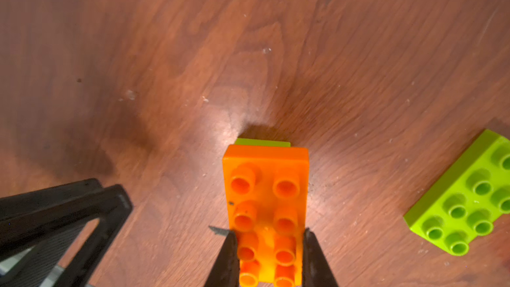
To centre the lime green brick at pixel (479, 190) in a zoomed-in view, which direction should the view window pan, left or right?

right

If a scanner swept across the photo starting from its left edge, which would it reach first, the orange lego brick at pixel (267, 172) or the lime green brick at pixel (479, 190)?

the orange lego brick

